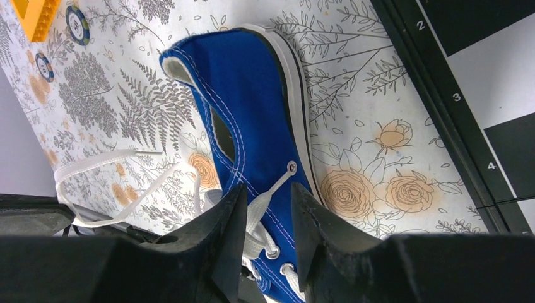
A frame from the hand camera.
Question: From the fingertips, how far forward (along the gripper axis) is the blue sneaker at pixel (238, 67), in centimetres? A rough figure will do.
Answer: 4 centimetres

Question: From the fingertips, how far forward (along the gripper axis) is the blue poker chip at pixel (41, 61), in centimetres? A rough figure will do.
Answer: 26 centimetres

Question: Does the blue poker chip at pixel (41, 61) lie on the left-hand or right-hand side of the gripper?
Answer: left

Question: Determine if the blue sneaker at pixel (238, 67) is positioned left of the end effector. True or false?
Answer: true

